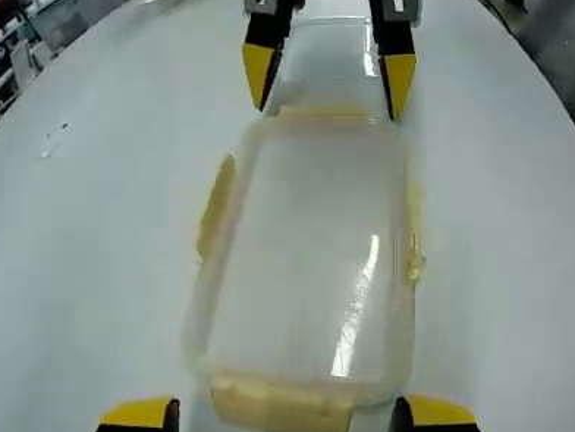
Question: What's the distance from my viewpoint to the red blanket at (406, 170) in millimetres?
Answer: Not visible.

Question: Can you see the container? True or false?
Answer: True.

